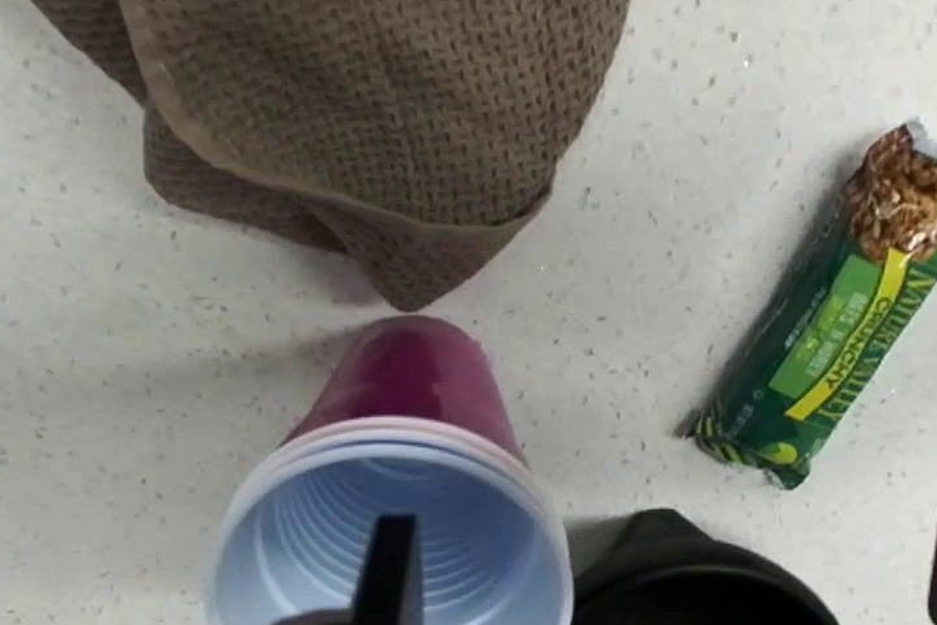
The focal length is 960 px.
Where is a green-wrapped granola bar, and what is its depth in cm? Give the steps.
Pixel: (882, 250)
Edge pixels: (791, 269), (897, 337)
Span in the image = sqrt((897 - 791)^2 + (337 - 269)^2) = 126 px
Physical span ≈ 4.3 cm
Distance from the camera = focal length * physical span / span in the image = 960 * 4.3 / 126 = 32.8 cm
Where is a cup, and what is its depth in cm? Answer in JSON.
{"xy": [400, 446], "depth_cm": 21.4}
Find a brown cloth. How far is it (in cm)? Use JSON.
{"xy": [365, 106], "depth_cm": 26.3}
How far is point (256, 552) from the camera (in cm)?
24.5
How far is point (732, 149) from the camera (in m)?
0.32
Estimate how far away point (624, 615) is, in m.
0.38
